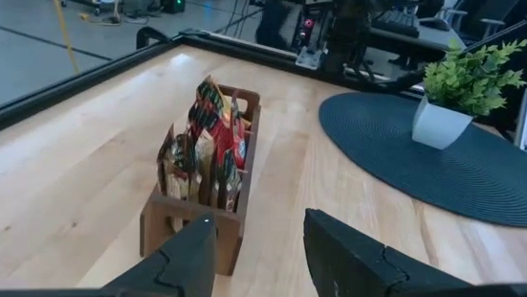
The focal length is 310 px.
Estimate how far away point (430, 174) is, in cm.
43.3
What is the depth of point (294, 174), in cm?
38.3
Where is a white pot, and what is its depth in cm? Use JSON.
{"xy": [440, 123], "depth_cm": 47.9}
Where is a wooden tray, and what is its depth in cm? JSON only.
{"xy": [164, 207], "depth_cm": 22.4}
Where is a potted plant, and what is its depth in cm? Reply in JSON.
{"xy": [466, 79], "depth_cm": 43.7}
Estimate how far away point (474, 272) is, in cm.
29.9
